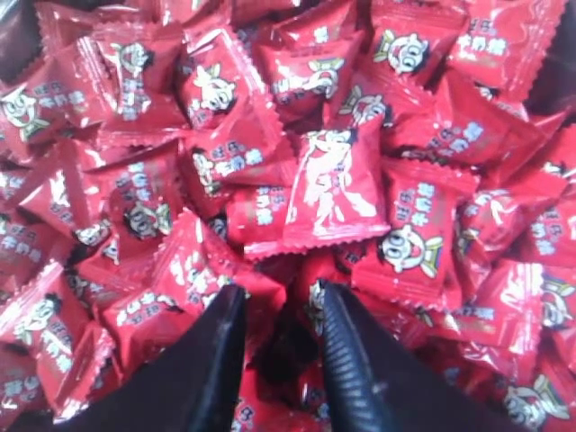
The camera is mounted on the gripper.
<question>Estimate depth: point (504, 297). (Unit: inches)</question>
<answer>4.8 in</answer>
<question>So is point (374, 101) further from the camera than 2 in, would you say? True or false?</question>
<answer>True</answer>
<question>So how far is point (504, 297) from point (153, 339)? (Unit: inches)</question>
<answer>4.1 in</answer>
